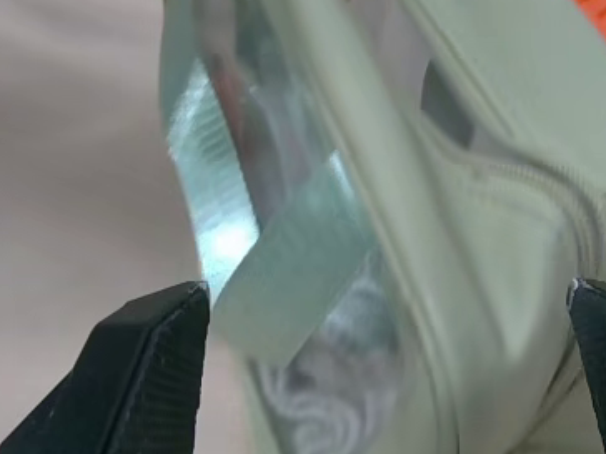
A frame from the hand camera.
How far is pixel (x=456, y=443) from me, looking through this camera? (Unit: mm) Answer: around 103 mm
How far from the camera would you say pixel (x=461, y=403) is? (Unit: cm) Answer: around 10.1 cm
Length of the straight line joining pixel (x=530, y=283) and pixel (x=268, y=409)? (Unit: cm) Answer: around 13.6 cm
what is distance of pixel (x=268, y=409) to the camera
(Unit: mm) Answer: around 224 mm
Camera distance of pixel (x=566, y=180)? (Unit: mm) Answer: around 119 mm
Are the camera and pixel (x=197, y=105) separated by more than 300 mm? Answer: no
